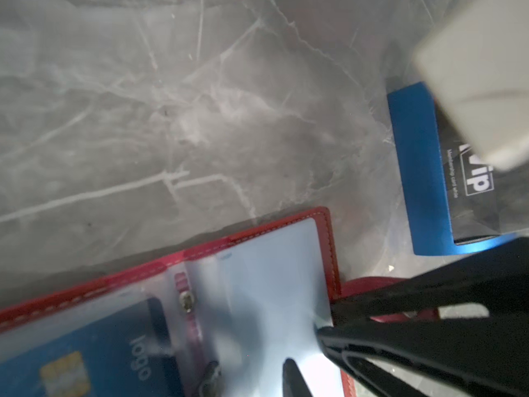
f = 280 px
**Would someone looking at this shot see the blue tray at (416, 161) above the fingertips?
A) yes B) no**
A)

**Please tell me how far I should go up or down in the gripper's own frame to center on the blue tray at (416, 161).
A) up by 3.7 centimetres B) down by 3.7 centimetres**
A)

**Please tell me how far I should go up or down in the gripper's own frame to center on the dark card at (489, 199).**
up by 1.9 centimetres

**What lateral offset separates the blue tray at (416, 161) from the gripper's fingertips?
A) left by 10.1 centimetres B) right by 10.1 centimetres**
B)

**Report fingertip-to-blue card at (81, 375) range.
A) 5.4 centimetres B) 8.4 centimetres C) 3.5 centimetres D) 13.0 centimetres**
A)

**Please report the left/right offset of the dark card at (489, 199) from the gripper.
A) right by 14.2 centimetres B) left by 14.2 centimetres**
A)

